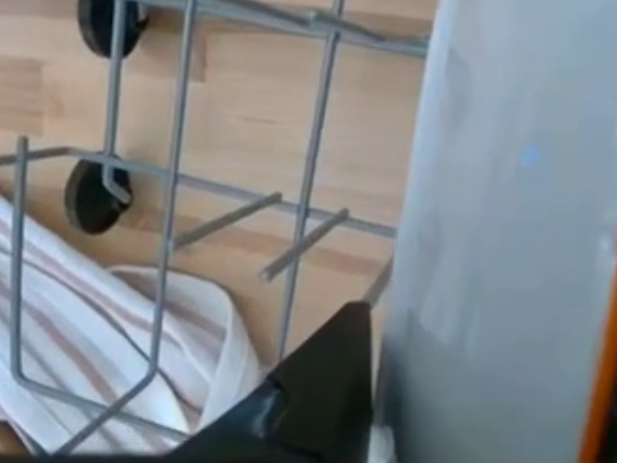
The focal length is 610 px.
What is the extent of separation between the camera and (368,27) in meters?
0.292

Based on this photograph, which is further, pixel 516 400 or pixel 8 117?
pixel 8 117

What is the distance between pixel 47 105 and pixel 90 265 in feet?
0.316

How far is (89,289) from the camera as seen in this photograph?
1.144 feet

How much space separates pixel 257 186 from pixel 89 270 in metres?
0.105

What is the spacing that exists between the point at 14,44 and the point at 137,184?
107 mm

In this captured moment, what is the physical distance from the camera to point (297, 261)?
33.2 centimetres

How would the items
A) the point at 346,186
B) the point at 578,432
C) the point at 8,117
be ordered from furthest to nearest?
the point at 8,117
the point at 346,186
the point at 578,432

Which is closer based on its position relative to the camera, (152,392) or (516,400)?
(516,400)

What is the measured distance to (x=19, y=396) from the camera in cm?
33.5

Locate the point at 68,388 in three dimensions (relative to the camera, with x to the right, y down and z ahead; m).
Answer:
(-0.130, 0.086, 0.346)

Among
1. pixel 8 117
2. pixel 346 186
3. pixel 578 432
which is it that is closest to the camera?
pixel 578 432

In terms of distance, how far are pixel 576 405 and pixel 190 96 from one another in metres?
0.301

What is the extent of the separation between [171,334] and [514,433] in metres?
0.292

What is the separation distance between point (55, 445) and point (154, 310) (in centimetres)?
8.8

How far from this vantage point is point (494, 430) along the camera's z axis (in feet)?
0.225

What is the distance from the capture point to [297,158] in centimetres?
32.0

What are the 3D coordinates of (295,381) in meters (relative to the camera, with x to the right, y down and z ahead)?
(-0.001, 0.018, 0.072)

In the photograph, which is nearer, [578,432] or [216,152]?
[578,432]

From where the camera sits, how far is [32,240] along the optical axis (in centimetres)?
35.8

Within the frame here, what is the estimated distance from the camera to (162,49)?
1.086 feet

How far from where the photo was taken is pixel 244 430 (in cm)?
6.2

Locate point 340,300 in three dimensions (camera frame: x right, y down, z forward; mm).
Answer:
(18, 38, 331)
